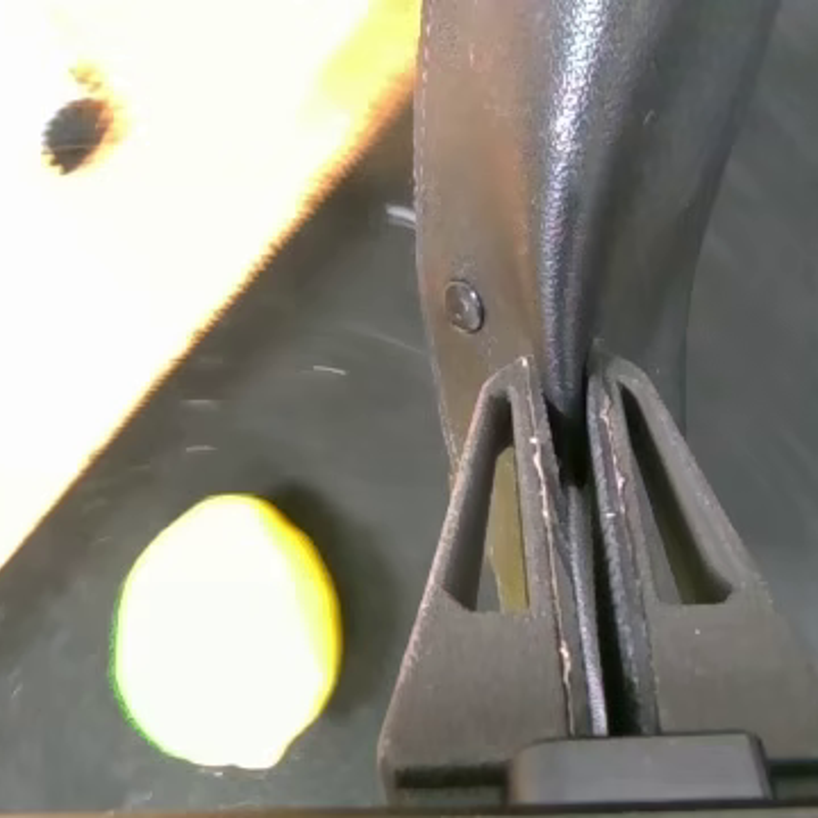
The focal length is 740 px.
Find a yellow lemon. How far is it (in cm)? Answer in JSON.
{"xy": [226, 630], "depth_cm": 22.9}
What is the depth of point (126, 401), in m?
0.276
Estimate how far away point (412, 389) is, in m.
0.266
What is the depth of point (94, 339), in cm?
27.0
